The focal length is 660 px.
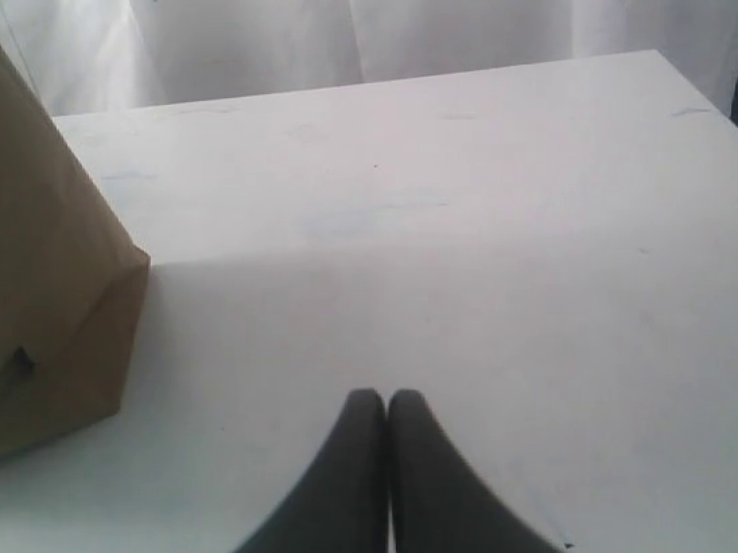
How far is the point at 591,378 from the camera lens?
339 millimetres

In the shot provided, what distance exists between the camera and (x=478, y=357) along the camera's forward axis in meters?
0.358

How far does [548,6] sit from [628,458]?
54.7 cm

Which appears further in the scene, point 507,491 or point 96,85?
point 96,85

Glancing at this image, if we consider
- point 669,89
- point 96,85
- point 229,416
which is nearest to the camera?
point 229,416

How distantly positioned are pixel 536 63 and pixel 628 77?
4.81 inches

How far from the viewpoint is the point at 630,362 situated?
34.5cm

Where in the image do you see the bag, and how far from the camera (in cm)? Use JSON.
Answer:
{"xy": [26, 280], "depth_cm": 29.7}

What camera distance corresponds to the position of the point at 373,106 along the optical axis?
2.094 feet

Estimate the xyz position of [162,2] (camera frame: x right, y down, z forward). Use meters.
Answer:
(-0.223, -0.297, 0.720)

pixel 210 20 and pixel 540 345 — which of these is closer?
pixel 540 345

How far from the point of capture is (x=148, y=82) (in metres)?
0.772

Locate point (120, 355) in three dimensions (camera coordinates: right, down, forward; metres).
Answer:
(-0.138, 0.044, 0.372)

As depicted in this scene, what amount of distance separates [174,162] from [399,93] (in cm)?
23.0

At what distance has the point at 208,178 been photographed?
55.3 centimetres

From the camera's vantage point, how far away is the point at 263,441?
326 millimetres

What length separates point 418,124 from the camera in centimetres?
59.9

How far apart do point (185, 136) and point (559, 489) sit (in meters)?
0.478
